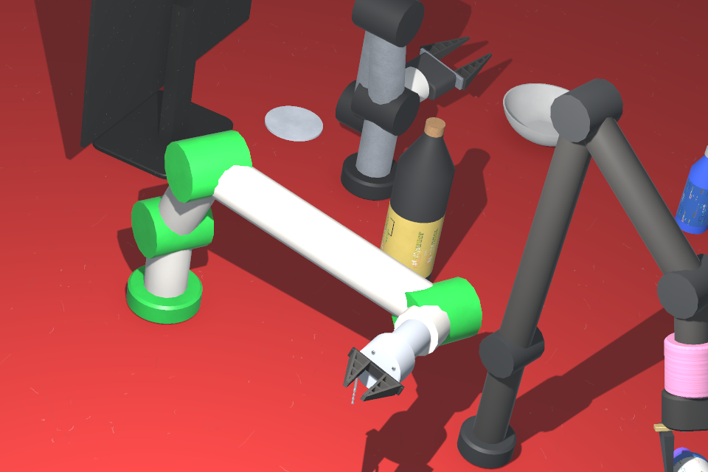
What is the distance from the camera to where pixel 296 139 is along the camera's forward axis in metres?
3.236

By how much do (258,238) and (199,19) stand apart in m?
0.378

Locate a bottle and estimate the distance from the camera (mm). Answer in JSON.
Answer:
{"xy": [420, 200], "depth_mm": 2815}

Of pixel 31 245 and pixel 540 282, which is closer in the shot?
pixel 540 282

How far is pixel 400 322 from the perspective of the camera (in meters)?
2.534

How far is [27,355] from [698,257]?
98.7 centimetres

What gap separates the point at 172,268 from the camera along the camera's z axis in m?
2.762

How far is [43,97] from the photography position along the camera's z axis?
3225mm

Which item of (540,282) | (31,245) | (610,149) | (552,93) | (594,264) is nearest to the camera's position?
(610,149)

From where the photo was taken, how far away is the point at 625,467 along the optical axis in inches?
106.48

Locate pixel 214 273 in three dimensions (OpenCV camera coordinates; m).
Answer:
(-0.219, 0.059, 2.915)

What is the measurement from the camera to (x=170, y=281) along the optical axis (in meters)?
2.777

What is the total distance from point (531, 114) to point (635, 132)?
198mm

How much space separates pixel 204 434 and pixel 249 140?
742 mm

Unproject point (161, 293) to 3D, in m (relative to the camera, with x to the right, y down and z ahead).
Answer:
(-0.290, 0.086, 2.790)

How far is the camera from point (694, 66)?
365.5cm

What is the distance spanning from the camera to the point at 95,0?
9.063 feet

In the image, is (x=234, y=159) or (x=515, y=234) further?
(x=515, y=234)
